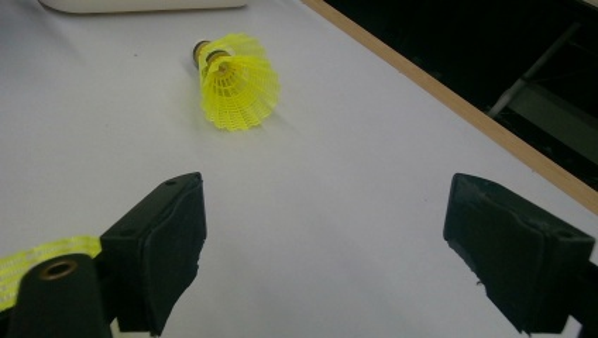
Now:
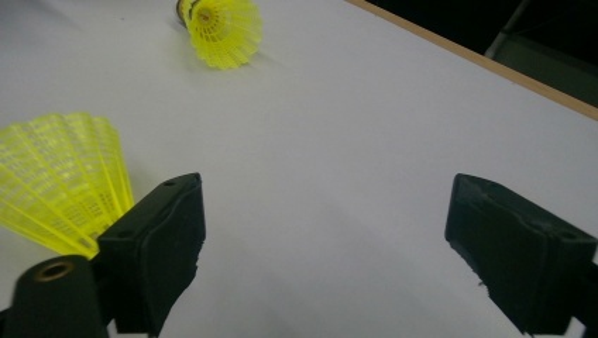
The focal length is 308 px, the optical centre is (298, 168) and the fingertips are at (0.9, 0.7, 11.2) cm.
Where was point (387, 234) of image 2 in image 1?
out of view
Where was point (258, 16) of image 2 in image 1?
[277, 81]
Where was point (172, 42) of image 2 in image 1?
[183, 90]
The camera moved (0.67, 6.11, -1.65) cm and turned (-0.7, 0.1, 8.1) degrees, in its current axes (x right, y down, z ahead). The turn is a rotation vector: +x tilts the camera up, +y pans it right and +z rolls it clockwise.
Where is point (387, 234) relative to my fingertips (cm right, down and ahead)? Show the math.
Same point in image 1: out of view, so can't triangulate
Estimated depth ≈ 18.5 cm
Right of the camera = (x − centre x) × depth ÷ focal length = (387 − 298) × 18.5 ÷ 308 = 5.3 cm
Down from the camera = (y − centre y) × depth ÷ focal length = (234 − 168) × 18.5 ÷ 308 = 4.0 cm
From the fingertips = (right, down, depth) − fingertips = (5.3, 4.0, 18.5) − (0.9, 0.7, 11.2) = (4.4, 3.3, 7.3) cm
Between the fingers? no
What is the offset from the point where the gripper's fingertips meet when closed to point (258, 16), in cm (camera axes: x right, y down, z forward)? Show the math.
Same point in image 1: (277, 81)
Lens distortion: small
With the camera's turn undone = (277, 81) rotated by (0.7, -0.1, -8.1) degrees = (264, 81)
Disparity in y = 81 − 16 = 65 px
Pixels from centre = 81 − 168 = -87 px
Depth = (focal length × move down − pixels from centre × move ahead) ÷ disparity = (308 × 6.11 − (-87) × (-1.65)) ÷ 65 = (1881.88 − 143.55) ÷ 65 = 1738.33 ÷ 65 = 26.7 cm
Right of the camera ≈ -3.5 cm
Down from the camera ≈ -13.3 cm
From the fingertips = (right, down, depth) − fingertips = (-3.5, -13.3, 26.7) − (0.9, 0.7, 11.2) = (-4.4, -14.0, 15.5) cm
Between the fingers? no
